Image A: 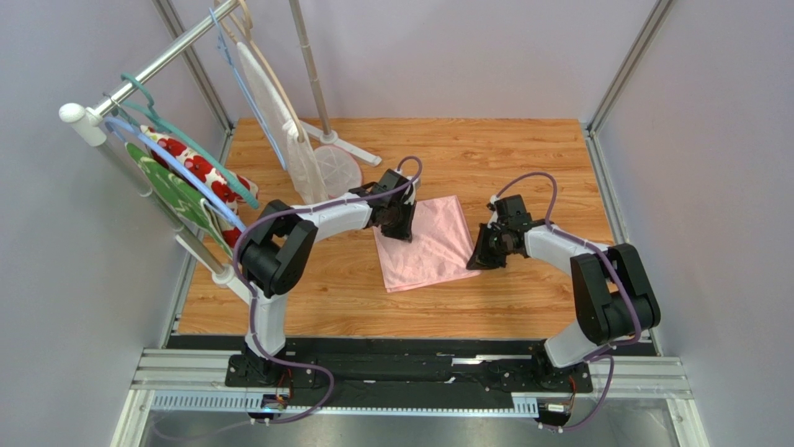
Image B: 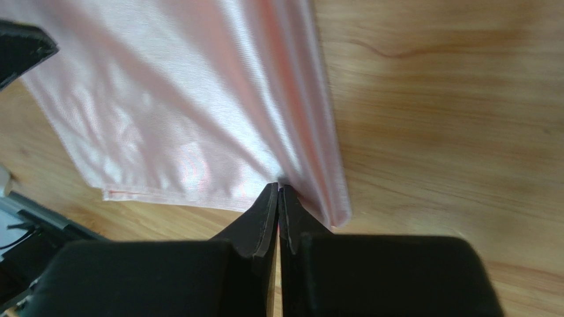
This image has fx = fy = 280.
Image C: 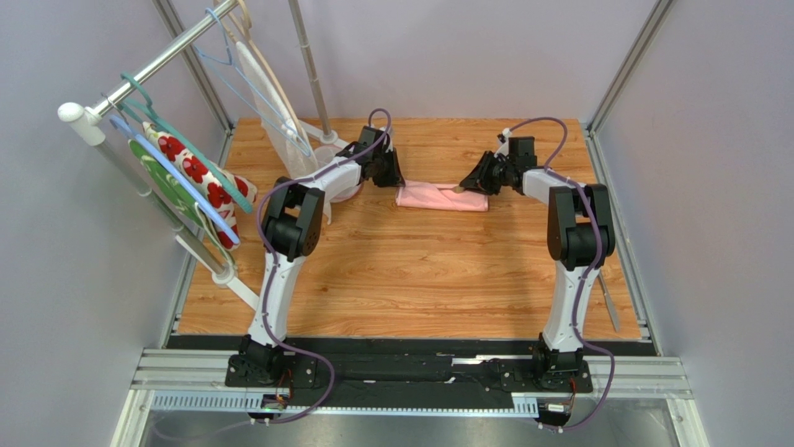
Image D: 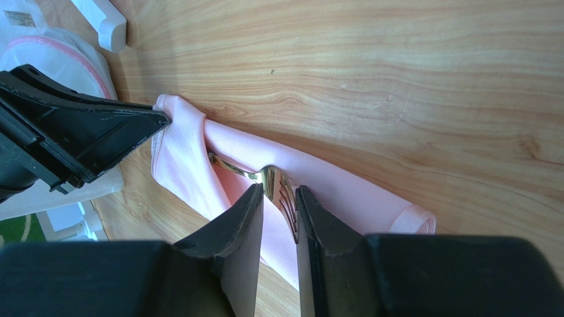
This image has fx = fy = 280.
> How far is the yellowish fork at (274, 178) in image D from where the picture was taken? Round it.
From the lens, the yellowish fork at (274, 178) in image D is about 16 centimeters away.
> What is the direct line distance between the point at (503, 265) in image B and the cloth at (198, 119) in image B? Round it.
Straight-line distance, the point at (503, 265) in image B to the cloth at (198, 119) in image B: 16 centimeters.
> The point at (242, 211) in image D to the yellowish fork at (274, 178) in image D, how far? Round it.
Measured point to point, the point at (242, 211) in image D and the yellowish fork at (274, 178) in image D are 6 centimeters apart.
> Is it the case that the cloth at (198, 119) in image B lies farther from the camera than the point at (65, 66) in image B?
no
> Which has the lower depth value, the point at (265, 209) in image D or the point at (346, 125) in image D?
In the comparison between the point at (265, 209) in image D and the point at (346, 125) in image D, the closer to the camera is the point at (346, 125) in image D.
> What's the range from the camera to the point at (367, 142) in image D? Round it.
The image puts the point at (367, 142) in image D at a depth of 14 centimeters.
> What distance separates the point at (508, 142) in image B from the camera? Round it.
The point at (508, 142) in image B sits 9 centimeters from the camera.
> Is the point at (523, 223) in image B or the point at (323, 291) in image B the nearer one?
Looking at the point at (523, 223) in image B and the point at (323, 291) in image B, what sits nearer the lens is the point at (323, 291) in image B.
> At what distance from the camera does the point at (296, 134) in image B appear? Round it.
By my estimate, the point at (296, 134) in image B is 13 centimeters from the camera.
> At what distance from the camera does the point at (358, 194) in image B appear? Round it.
From the lens, the point at (358, 194) in image B is about 14 centimeters away.
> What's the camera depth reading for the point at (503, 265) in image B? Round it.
The camera depth at the point at (503, 265) in image B is 12 centimeters.
